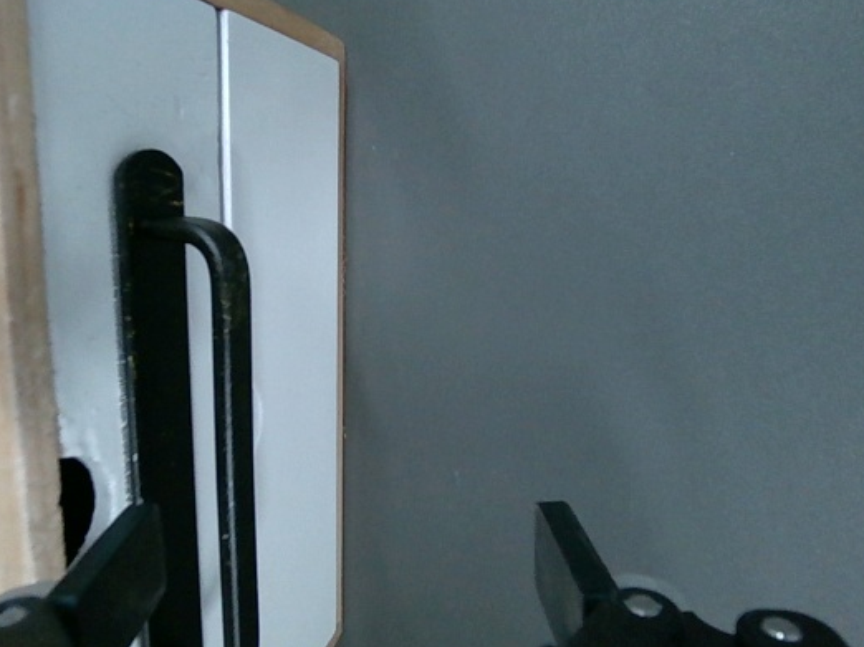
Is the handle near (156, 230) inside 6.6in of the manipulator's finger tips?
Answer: yes
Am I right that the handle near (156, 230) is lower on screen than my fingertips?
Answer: no
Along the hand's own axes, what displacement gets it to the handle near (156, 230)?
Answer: left by 2.4in, up by 3.2in, forward by 1.6in
